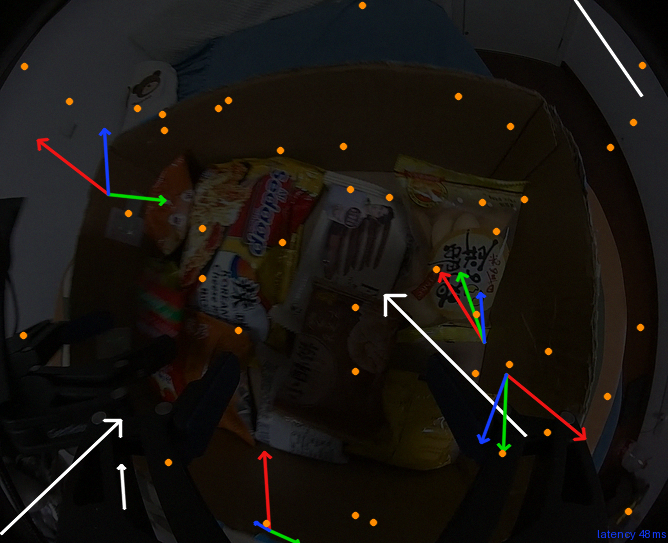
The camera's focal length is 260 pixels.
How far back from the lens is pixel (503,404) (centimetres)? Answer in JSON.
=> {"value_cm": 6.7}
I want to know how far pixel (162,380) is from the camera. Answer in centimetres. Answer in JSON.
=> {"value_cm": 18.0}
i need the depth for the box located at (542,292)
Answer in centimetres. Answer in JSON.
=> {"value_cm": 10.6}
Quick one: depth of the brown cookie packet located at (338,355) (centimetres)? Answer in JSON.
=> {"value_cm": 14.5}
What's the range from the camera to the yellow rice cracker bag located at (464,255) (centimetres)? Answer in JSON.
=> {"value_cm": 12.7}
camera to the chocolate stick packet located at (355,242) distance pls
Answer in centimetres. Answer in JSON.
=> {"value_cm": 16.2}
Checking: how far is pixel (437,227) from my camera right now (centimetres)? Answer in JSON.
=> {"value_cm": 12.9}
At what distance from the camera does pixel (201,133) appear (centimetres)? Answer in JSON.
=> {"value_cm": 14.8}
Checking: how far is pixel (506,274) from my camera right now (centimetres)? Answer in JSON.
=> {"value_cm": 14.5}
